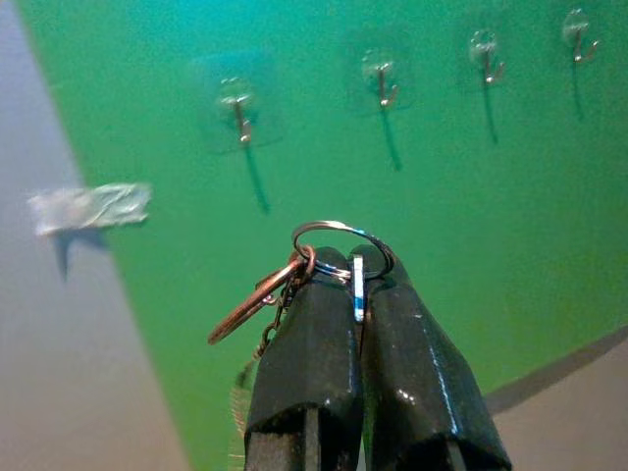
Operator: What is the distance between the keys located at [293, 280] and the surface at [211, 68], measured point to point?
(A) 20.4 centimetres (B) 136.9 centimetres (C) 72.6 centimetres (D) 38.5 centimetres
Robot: A
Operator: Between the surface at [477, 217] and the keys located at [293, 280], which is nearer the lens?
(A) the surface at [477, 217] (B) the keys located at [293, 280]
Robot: B
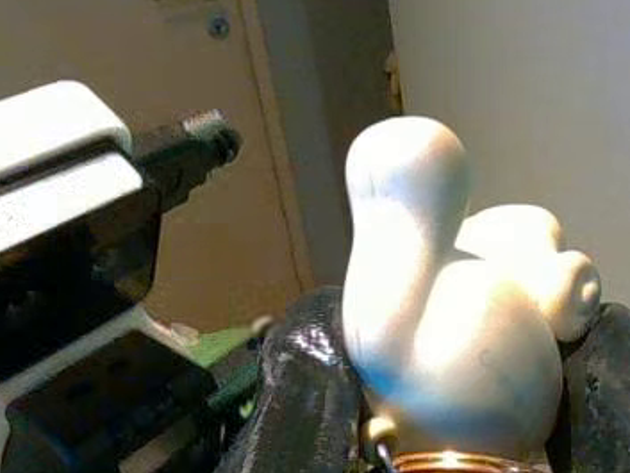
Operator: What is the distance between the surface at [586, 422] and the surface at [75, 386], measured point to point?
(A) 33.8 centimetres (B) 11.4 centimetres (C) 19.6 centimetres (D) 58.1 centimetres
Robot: B
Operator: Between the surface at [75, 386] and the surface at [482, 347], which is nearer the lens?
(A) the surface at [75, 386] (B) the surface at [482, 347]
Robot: B
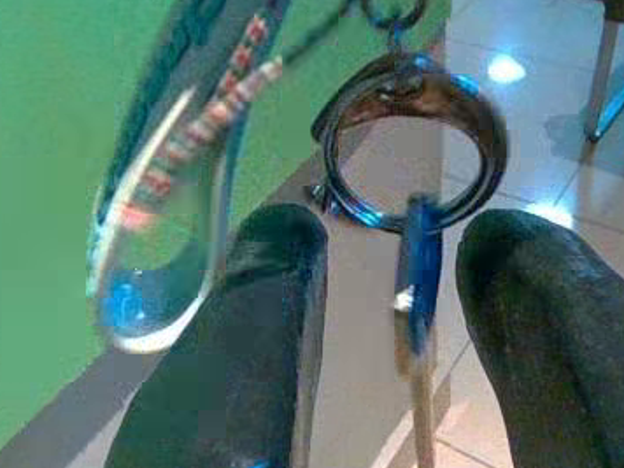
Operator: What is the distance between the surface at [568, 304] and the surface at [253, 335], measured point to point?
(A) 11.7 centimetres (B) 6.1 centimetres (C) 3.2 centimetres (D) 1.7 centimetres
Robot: C
